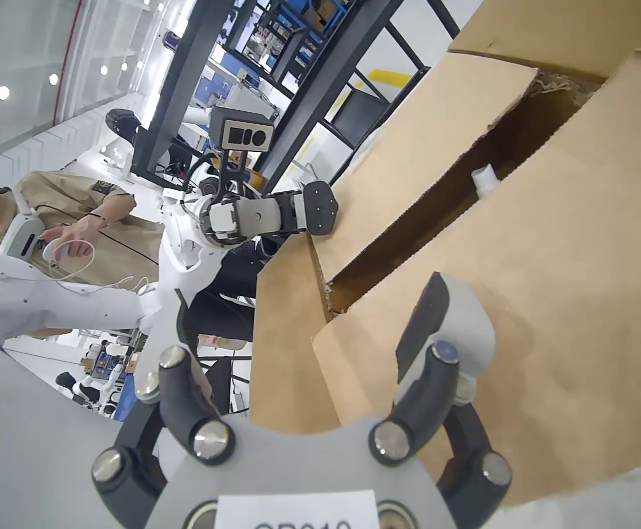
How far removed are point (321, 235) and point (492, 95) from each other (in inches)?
7.71

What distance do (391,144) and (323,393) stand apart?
237 mm

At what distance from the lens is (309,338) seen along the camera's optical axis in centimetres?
22.4

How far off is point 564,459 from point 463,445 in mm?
55

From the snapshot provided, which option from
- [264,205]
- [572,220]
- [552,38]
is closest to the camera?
[572,220]

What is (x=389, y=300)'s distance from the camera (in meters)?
0.169

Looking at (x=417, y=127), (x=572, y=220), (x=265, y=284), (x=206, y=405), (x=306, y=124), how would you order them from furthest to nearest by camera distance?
(x=306, y=124) → (x=265, y=284) → (x=417, y=127) → (x=572, y=220) → (x=206, y=405)

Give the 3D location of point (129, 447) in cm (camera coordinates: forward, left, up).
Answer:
(6.6, 5.3, -5.2)

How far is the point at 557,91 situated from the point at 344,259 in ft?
0.635

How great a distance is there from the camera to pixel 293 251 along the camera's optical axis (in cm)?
32.0

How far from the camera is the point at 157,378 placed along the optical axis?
75 millimetres

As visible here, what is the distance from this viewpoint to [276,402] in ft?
0.727

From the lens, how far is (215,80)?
3.208 meters

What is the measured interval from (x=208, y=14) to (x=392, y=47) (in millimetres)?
2171

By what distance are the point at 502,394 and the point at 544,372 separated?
0.020 meters

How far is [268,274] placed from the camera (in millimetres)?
350

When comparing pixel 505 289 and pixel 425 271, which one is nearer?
pixel 505 289

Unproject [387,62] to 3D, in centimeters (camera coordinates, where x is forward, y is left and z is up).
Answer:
(191.3, -62.3, 170.7)

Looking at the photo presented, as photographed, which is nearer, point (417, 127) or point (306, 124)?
point (417, 127)

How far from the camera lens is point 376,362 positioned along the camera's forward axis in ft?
0.531

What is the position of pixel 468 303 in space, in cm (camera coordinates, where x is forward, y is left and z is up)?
(8.0, -5.2, -1.3)

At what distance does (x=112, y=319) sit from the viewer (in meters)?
0.481

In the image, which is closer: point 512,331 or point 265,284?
point 512,331
